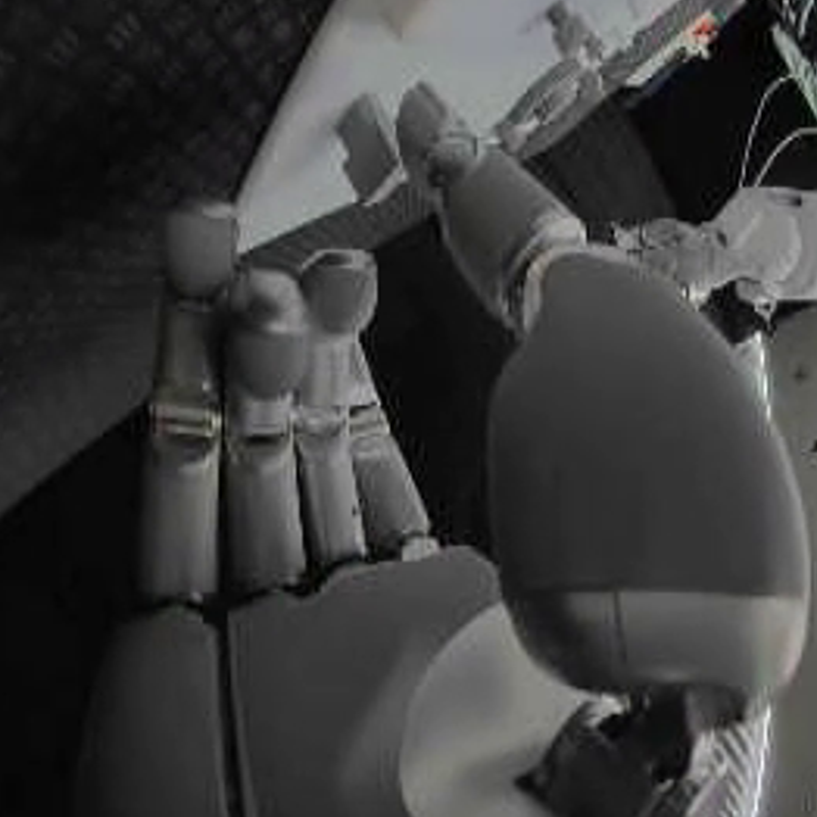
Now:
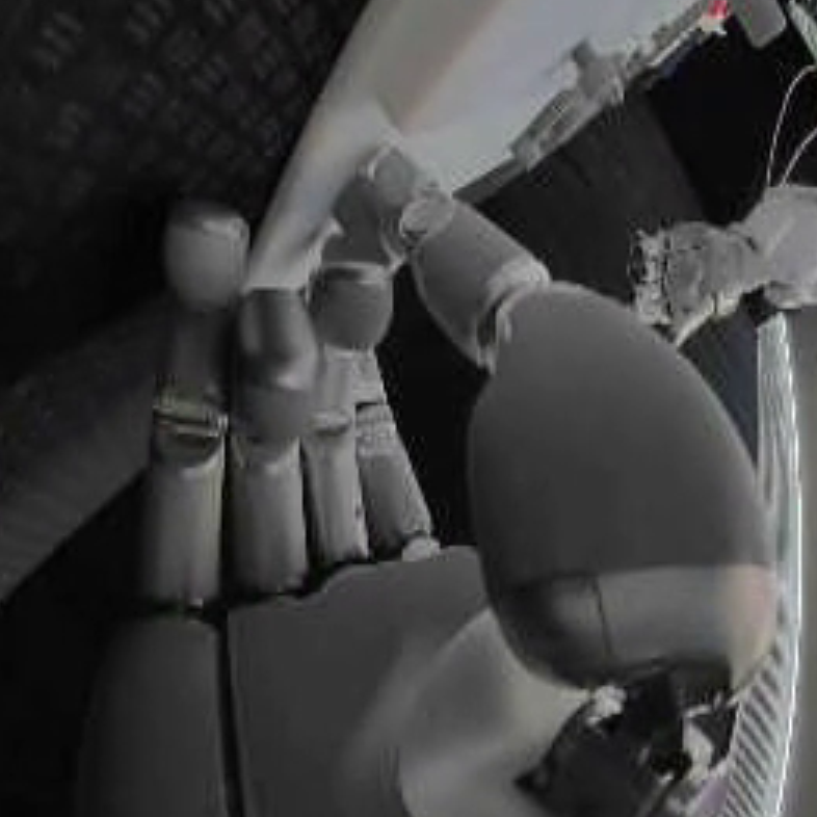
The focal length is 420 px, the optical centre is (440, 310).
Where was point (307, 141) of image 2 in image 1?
[317, 54]
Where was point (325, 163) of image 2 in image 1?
[331, 81]
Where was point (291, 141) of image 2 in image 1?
[303, 55]
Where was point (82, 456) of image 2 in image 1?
[71, 379]
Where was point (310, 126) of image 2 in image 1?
[321, 40]
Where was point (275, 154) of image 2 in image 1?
[289, 64]
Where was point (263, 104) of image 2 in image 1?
[286, 9]
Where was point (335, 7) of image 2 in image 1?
out of view
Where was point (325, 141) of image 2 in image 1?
[334, 55]
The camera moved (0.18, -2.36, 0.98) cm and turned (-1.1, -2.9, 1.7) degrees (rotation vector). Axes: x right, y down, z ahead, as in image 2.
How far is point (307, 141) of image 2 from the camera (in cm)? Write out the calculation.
In image 1: (317, 54)
Lens distortion: too large to triangulate
Estimated depth ≈ 9.0 cm
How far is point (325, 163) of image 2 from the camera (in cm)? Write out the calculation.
In image 1: (331, 81)
Lens distortion: too large to triangulate
Estimated depth ≈ 10.0 cm
